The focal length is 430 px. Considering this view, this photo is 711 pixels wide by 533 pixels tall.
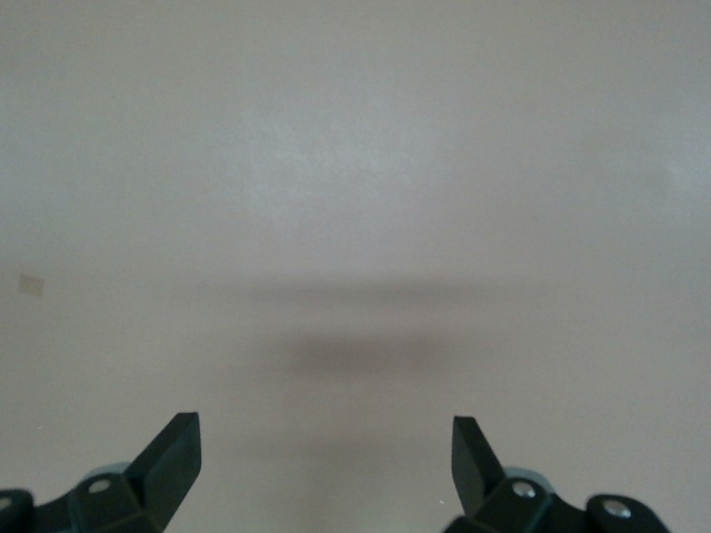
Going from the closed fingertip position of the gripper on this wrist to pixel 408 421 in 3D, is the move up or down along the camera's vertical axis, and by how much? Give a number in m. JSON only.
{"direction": "down", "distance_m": 0.149}

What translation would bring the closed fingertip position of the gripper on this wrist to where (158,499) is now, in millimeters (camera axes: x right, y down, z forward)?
(-45, 5, -45)

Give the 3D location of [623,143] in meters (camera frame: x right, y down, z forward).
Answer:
(0.341, -0.160, 0.547)

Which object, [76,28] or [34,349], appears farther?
[34,349]

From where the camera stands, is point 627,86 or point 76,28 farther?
point 627,86

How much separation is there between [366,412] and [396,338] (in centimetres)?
11.1

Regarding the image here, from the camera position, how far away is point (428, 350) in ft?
1.880

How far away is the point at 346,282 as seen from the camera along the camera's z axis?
55.7cm

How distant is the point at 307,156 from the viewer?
534 millimetres

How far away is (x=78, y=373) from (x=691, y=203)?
0.838 metres

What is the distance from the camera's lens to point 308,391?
0.574 metres

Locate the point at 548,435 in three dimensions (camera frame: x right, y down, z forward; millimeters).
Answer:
(265, 234, 595)

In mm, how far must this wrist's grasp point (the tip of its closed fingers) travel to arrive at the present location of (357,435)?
455

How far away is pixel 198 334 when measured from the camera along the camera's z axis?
1.832ft

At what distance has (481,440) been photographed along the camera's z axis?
129 mm

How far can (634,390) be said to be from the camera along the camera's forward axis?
0.592m

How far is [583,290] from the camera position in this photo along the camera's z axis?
0.571 meters

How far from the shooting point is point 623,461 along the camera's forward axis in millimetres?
605

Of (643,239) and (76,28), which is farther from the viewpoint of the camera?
(643,239)

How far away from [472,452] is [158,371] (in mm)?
538

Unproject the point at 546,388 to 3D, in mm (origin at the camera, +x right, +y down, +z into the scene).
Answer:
(257, 165, 586)

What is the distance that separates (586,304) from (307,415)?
0.403 meters

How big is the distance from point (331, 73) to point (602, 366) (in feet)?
1.732

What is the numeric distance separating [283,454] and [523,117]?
0.545m

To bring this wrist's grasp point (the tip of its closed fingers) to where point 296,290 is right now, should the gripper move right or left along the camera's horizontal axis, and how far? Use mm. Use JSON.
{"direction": "left", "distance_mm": 69}
